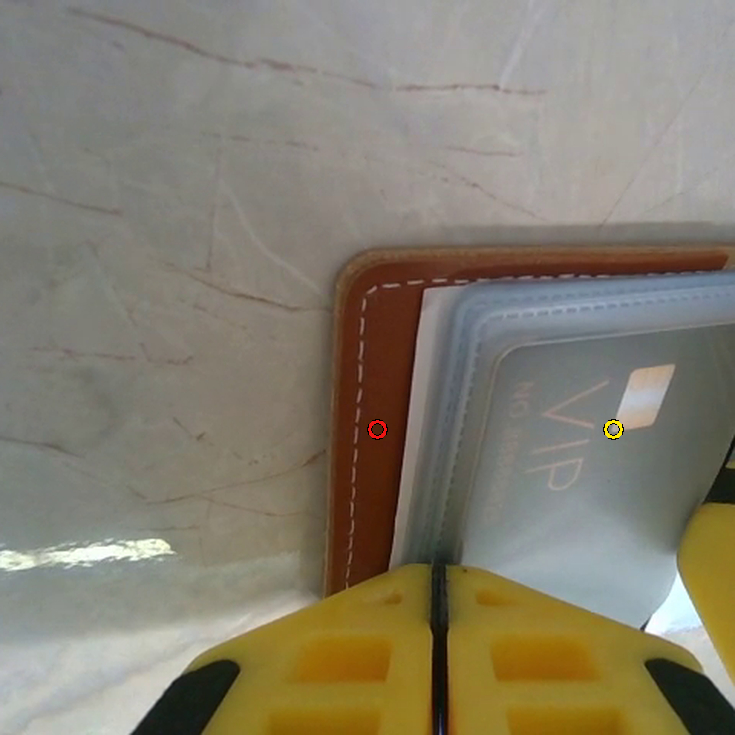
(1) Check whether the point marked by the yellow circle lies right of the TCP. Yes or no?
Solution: yes
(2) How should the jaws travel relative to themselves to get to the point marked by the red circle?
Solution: 0.008 m left, 0.032 m up, 0.002 m back
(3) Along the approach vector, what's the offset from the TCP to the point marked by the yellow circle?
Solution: 0.010 m
